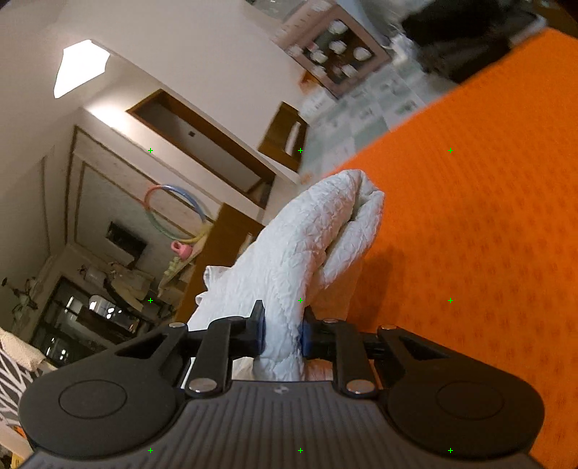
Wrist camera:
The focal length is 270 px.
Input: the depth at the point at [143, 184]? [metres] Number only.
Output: 2.93
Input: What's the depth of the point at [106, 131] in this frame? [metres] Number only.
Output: 2.36
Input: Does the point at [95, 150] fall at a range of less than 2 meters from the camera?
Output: No.
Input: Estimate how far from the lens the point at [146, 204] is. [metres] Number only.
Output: 3.18
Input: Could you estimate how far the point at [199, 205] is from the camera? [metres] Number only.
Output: 3.11
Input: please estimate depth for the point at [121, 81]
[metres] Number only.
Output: 2.38
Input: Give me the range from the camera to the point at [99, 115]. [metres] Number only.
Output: 2.22
